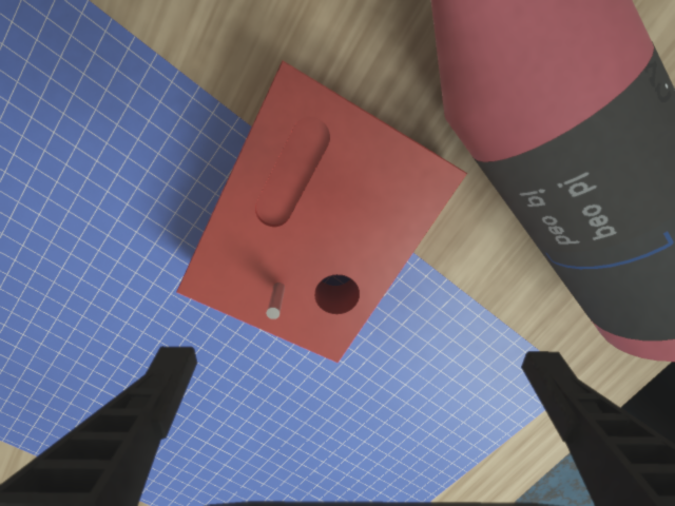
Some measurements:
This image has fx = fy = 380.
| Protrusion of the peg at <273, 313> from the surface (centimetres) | 2.3 |
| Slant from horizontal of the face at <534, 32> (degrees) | 28 |
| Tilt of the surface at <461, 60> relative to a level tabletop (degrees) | 63 |
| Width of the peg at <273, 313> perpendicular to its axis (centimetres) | 0.6 |
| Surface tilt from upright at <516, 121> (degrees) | 49 |
